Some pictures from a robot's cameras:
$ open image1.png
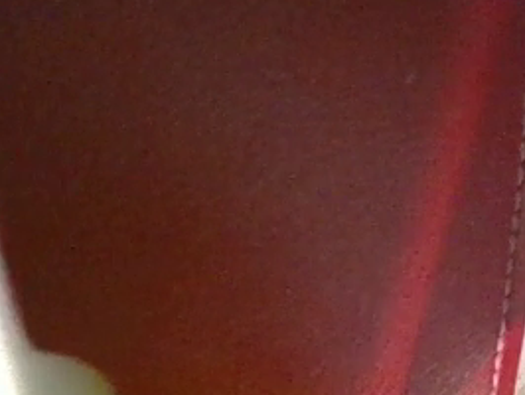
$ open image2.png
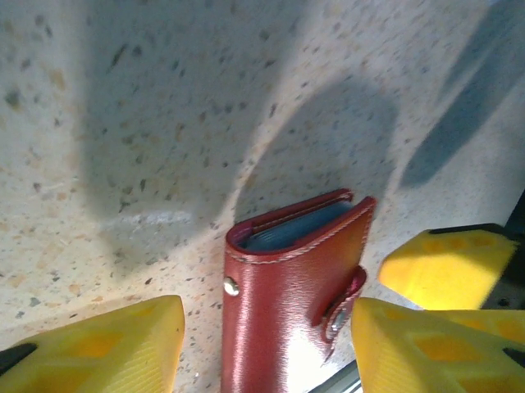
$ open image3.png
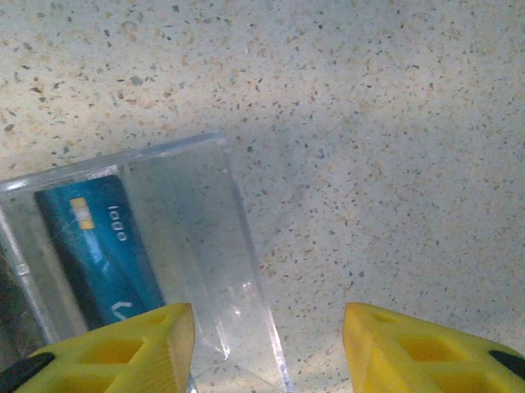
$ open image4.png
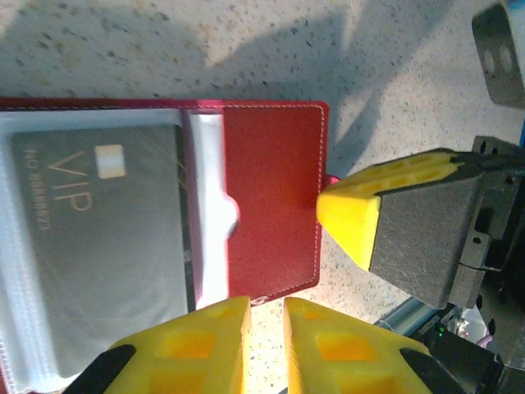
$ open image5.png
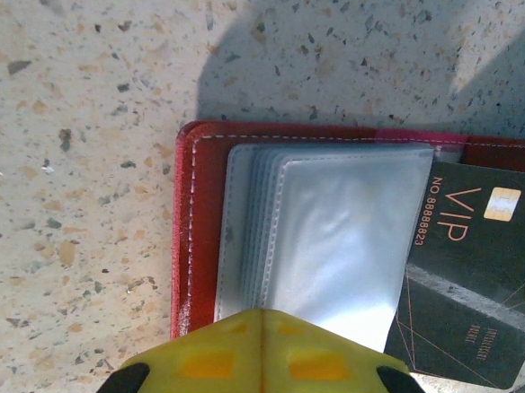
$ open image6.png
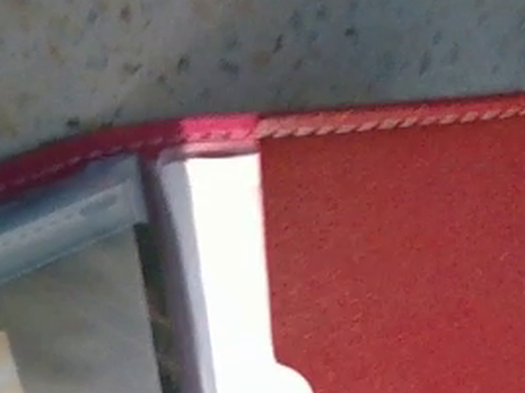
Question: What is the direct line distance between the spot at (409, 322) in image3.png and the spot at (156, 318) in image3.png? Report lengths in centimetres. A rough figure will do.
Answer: 6

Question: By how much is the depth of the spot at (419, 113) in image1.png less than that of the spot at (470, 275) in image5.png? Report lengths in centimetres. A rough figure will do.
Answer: 4

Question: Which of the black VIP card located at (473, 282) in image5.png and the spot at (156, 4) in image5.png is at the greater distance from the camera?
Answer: black VIP card located at (473, 282) in image5.png

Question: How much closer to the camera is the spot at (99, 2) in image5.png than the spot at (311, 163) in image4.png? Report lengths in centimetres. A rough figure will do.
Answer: 10

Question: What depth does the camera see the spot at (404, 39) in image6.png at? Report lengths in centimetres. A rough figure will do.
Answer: 15

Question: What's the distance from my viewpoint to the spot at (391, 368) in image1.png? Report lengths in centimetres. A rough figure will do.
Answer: 9

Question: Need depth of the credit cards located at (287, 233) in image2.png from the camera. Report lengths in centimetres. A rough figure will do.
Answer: 12

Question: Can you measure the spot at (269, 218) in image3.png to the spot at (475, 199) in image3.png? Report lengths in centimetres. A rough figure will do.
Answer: 17

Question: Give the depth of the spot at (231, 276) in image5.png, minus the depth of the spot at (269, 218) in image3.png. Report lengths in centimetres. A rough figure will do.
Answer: -9

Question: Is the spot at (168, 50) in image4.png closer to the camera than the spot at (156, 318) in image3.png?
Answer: Nope

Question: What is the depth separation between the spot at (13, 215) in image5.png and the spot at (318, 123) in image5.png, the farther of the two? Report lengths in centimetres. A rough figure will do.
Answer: 3

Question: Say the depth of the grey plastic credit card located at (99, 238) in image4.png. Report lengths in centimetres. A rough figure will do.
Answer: 11

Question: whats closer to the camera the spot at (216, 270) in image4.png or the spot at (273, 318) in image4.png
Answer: spot at (216, 270) in image4.png

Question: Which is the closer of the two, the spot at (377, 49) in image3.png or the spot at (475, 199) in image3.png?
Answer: spot at (377, 49) in image3.png

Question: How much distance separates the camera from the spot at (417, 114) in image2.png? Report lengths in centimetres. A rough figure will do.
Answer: 17

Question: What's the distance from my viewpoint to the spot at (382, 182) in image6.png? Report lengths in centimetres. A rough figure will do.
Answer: 11

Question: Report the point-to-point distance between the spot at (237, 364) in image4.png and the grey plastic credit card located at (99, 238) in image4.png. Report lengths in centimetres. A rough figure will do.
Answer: 7

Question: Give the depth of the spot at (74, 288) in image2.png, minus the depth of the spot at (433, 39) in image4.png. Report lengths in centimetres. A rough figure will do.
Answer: -17

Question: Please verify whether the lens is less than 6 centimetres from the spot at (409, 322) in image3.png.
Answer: Nope

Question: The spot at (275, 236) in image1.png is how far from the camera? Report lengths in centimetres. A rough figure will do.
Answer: 7

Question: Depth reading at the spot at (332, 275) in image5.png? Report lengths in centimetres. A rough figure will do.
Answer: 10

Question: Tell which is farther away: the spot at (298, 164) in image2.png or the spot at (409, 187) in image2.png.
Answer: spot at (409, 187) in image2.png

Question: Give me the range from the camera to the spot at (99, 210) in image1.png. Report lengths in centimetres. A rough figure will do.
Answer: 6

